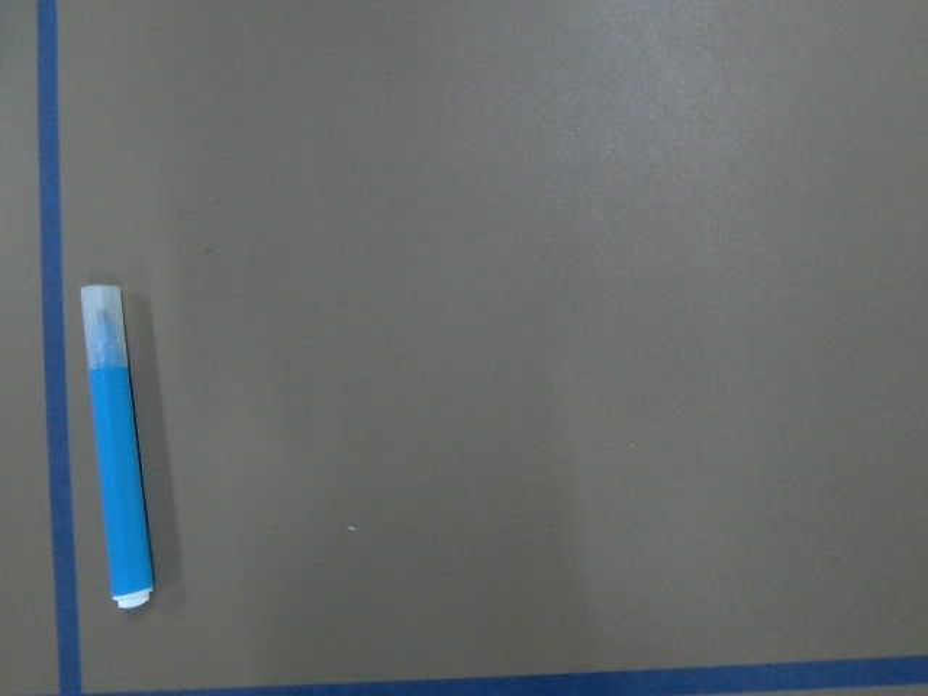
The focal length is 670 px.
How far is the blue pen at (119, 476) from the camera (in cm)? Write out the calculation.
Real size ~ 13.3 cm
Endpoints: (99, 286), (134, 606)
Apparent size = sqrt((134 - 99)**2 + (606 - 286)**2) = 322 px
Distance from the camera = focal length * real size / apparent size = 670 * 13.3 / 322 = 27.7 cm
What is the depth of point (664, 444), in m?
0.258
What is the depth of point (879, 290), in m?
0.254
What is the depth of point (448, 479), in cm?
26.8
